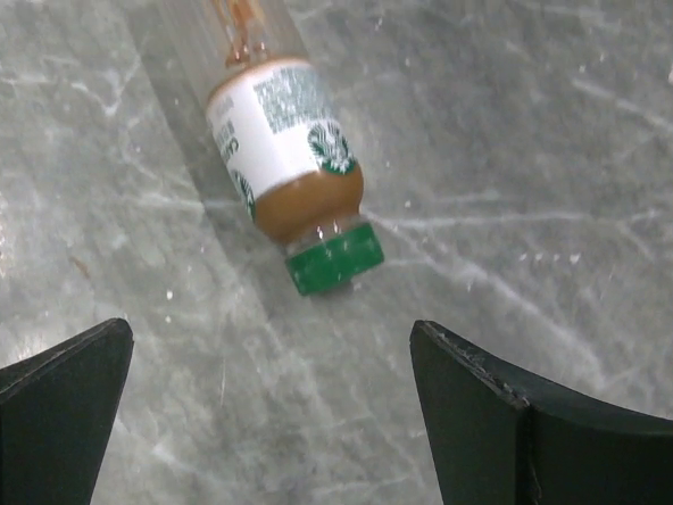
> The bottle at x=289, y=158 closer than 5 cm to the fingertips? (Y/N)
N.
